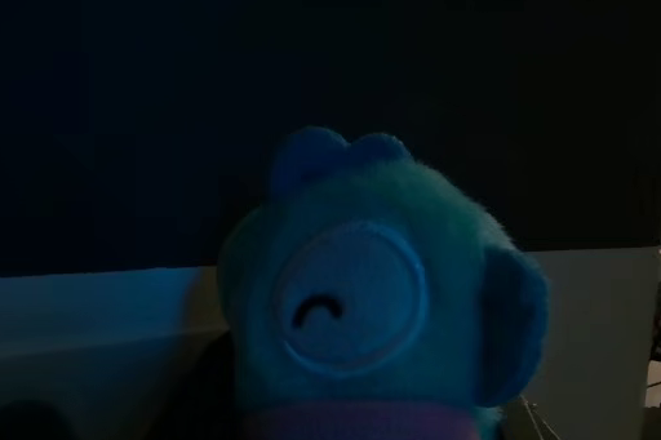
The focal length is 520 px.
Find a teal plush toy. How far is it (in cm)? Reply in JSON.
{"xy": [385, 310], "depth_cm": 7.2}
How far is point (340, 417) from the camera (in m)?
0.07
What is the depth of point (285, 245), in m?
0.08
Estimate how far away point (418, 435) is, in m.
0.07
